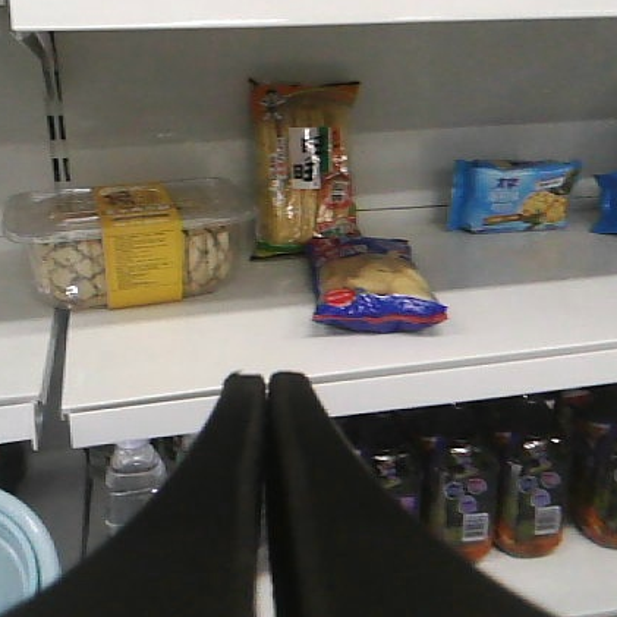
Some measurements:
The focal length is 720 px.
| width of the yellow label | 7.1 centimeters. |
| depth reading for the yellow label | 66.2 centimeters. |
